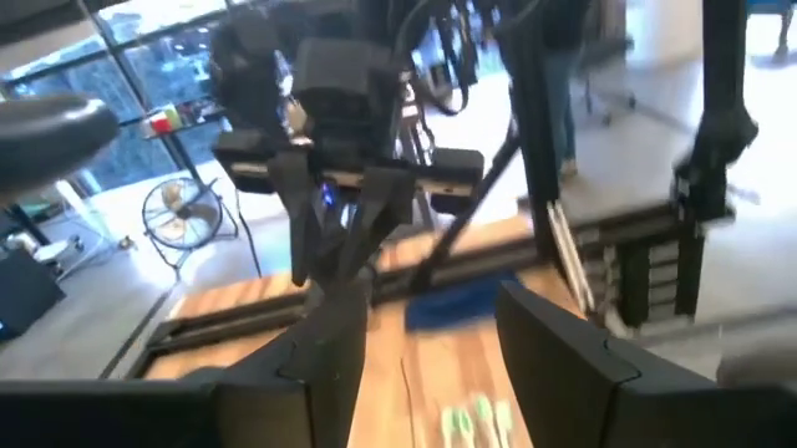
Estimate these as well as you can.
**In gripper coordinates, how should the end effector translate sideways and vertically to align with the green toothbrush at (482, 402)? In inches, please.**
3.2in right, then 11.5in down

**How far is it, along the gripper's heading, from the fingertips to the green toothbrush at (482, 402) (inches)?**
10.6in

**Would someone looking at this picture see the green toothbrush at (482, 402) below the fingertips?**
yes

